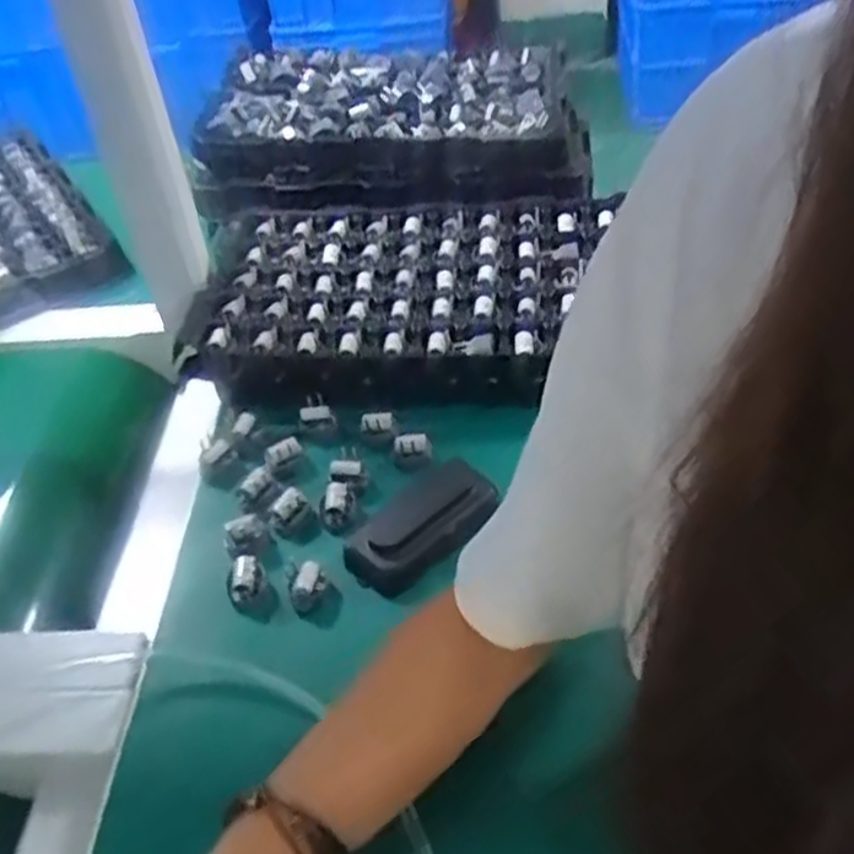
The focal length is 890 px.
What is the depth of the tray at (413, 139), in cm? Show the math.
Endpoints: (193, 139), (577, 127)
Real size ≈ 35.6 cm
Size in pixels = √((577 − 193)² + (139 − 127)²) = 384 px
Depth = focal length × real size ÷ size in pixels = 890 × 35.6 ÷ 384 = 82.5 cm
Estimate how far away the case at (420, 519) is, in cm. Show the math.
Endpoints: (360, 582), (480, 473)
Real size ≈ 10.5 cm
Size in pixels = √((480 − 360)² + (582 − 473)²) = 162 px
Depth = focal length × real size ÷ size in pixels = 890 × 10.5 ÷ 162 = 57.7 cm
